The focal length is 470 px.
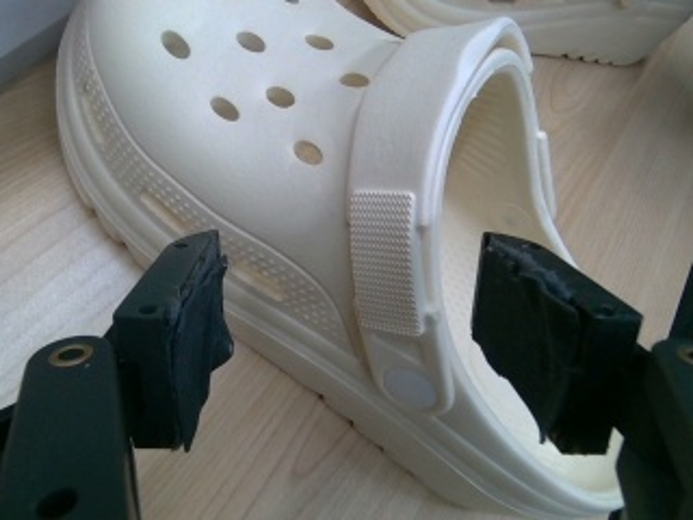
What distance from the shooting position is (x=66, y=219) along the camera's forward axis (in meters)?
0.160

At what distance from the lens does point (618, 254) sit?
282 millimetres

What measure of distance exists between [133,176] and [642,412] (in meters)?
0.138

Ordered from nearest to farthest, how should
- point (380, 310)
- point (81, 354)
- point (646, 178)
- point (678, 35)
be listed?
point (81, 354) → point (380, 310) → point (646, 178) → point (678, 35)

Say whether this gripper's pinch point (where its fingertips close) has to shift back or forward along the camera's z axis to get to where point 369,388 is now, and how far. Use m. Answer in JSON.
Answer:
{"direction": "forward", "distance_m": 0.036}

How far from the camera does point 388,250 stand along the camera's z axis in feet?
0.372

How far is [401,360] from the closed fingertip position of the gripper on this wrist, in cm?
2.9

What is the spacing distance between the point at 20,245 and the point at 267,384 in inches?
3.90

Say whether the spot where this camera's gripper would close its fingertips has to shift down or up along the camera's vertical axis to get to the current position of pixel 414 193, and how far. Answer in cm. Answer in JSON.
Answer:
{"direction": "up", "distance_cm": 2.3}

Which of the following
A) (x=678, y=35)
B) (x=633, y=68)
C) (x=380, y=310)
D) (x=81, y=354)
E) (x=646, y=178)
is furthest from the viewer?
(x=678, y=35)

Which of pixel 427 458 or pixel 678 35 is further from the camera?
pixel 678 35

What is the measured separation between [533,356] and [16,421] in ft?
0.268

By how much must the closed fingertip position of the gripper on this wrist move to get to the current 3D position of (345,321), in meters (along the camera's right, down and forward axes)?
(0.000, 0.010, 0.023)

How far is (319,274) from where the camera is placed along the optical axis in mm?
131

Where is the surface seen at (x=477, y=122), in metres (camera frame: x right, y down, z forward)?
(0.044, -0.046, 0.163)

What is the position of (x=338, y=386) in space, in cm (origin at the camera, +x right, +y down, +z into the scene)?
(-0.3, 4.2, 15.7)

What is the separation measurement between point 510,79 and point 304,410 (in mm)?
130

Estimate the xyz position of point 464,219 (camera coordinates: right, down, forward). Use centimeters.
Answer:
(4.7, -1.6, 19.4)

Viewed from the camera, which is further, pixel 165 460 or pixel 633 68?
pixel 633 68

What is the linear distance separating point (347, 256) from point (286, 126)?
0.042 meters

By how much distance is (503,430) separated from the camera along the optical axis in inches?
5.57

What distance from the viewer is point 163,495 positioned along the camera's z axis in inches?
5.76

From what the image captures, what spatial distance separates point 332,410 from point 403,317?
77 millimetres

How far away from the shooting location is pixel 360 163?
0.381 feet

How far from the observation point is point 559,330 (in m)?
0.081

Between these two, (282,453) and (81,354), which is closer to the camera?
(81,354)

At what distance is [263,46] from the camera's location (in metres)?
0.149
